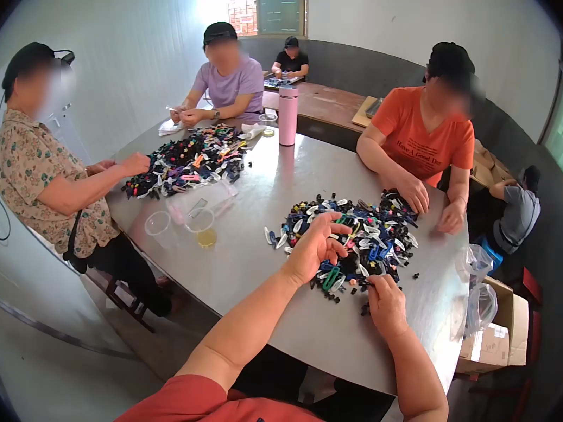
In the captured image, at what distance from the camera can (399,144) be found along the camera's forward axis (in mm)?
697

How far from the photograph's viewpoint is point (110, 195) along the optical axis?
0.631 meters

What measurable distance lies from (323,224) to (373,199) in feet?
1.118

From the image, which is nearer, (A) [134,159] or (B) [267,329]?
(B) [267,329]

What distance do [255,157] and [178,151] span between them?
287 millimetres

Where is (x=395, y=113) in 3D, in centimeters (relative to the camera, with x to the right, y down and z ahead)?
(41.8, -35.9, 65.3)

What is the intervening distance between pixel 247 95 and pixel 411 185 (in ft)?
2.819

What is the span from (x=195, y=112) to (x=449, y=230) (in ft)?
3.286

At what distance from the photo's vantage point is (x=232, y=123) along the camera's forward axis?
93.4 centimetres

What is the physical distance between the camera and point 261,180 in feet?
2.173

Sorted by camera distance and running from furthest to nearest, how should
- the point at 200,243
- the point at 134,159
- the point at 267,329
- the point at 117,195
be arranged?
the point at 117,195 → the point at 134,159 → the point at 200,243 → the point at 267,329

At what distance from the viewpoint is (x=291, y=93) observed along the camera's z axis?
640 mm

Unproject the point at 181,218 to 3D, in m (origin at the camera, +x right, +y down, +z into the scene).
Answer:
(-0.271, 0.019, 0.544)

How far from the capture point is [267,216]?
560 mm

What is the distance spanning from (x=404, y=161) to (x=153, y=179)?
3.082 feet

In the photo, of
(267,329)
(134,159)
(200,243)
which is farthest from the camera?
(134,159)

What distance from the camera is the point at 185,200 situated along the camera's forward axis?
1.918ft

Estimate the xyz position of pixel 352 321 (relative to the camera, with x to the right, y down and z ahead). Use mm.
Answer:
(151, 234, 402)

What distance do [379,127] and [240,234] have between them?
24.20 inches

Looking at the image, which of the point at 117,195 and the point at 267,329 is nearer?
the point at 267,329

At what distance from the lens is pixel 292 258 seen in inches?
14.26

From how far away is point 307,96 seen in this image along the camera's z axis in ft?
6.058
